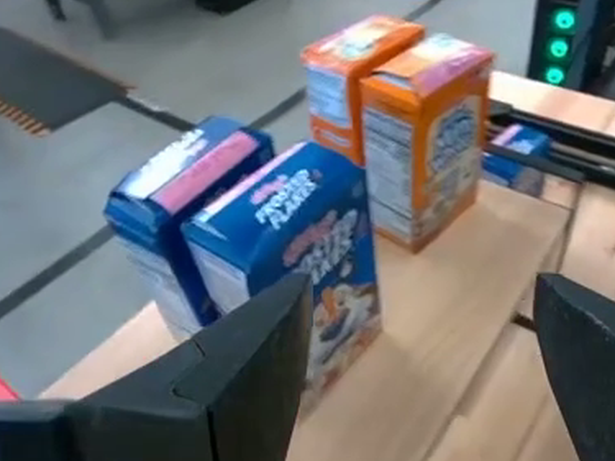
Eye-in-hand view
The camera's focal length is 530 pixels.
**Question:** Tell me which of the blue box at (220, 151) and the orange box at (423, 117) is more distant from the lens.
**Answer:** The orange box.

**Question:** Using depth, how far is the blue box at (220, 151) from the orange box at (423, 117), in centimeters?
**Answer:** About 10.8 centimeters.

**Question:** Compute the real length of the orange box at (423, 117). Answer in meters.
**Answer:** About 0.134 meters.

